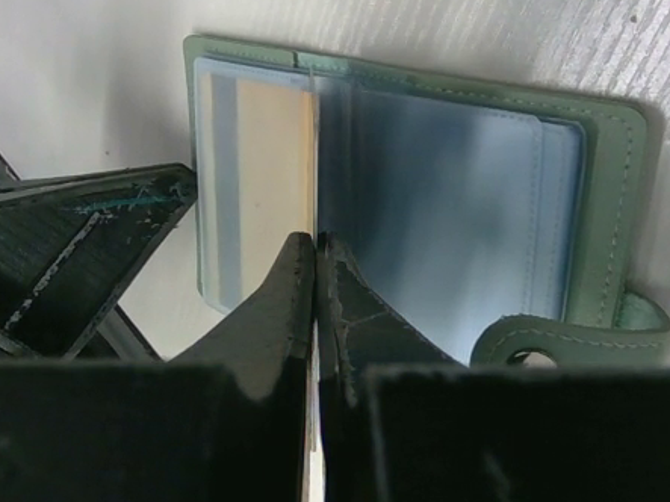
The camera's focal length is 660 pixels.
left or right from the jaws to the sage-green card holder near x=469, y=176:
Right.
jaw tips to the sage-green card holder near x=469, y=176 forward along the tool axis:
19 mm.
